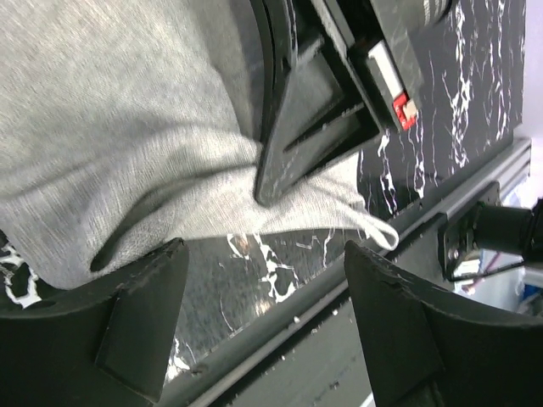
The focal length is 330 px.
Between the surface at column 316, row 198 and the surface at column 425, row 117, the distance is 0.22 metres.
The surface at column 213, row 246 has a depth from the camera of 0.20 metres.
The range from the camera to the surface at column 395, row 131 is 0.17 metres.
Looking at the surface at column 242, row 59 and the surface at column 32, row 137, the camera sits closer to the surface at column 32, row 137.
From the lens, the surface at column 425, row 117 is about 0.35 metres away.
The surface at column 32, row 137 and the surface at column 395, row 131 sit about 0.17 metres from each other.
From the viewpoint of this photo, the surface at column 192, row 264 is 0.19 metres away.
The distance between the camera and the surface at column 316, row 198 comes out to 0.21 metres.
